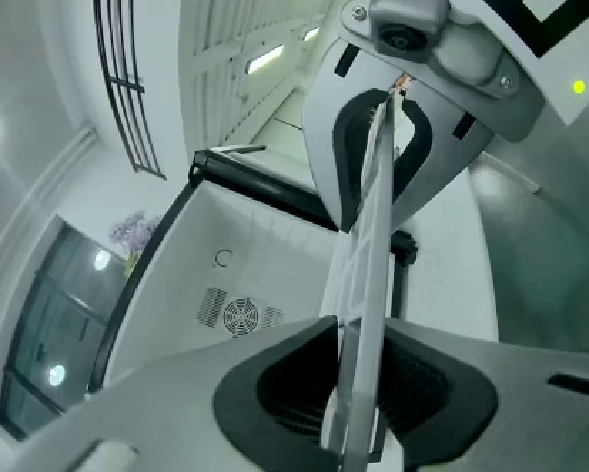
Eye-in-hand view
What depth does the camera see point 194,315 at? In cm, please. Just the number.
49.8

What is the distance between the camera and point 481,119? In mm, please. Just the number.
63

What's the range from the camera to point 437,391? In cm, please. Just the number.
4.8

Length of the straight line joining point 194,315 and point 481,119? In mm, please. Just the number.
589

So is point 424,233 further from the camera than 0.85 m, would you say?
No

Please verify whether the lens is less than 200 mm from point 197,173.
No

